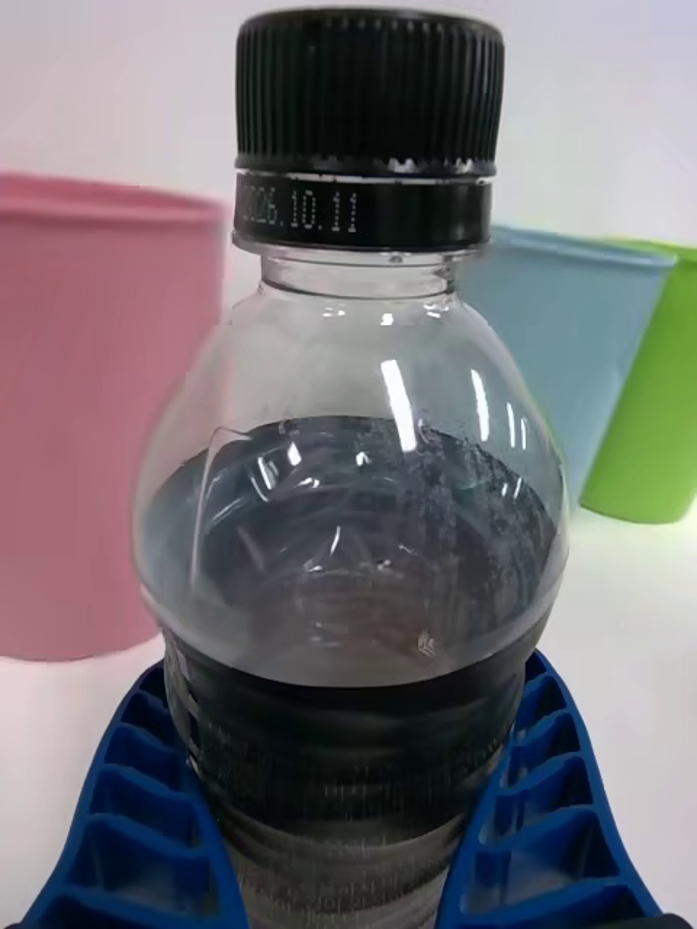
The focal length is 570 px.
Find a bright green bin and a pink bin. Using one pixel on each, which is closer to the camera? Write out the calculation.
Bright green bin: pixel (649, 453), depth: about 47.6 cm
Pink bin: pixel (95, 311), depth: about 21.9 cm
Compare the depths: 21.9 < 47.6
Closer to the camera: pink bin
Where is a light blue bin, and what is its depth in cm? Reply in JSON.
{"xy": [574, 327], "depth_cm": 33.6}
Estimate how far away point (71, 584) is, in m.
0.274
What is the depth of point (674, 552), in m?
0.471
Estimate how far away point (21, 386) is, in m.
0.222
